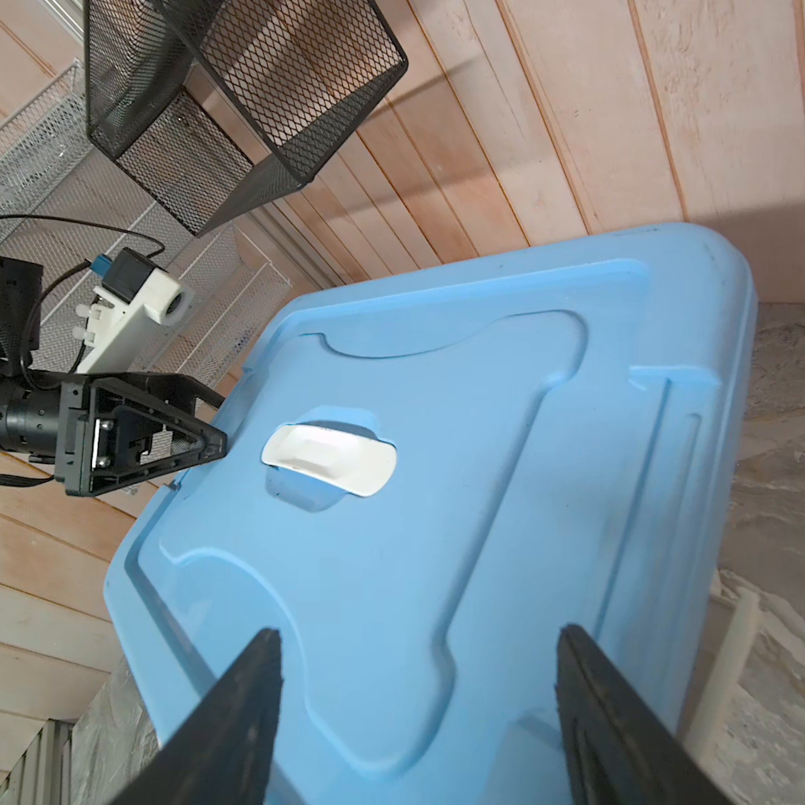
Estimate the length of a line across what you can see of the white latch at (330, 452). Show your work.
True span ≈ 2.5 cm
Edge pixels: (322, 480), (337, 430)
Span in the image = √((337 - 322)² + (480 - 430)²) = 52 px
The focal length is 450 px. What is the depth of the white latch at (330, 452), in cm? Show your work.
Distance = focal length · true span / span in the image = 450 · 2.5 / 52 = 21.6 cm
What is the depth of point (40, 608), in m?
0.624
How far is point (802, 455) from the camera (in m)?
0.259
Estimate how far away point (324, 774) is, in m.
0.136
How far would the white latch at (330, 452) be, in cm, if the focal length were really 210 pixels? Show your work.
Distance = focal length · true span / span in the image = 210 · 2.5 / 52 = 10.1 cm
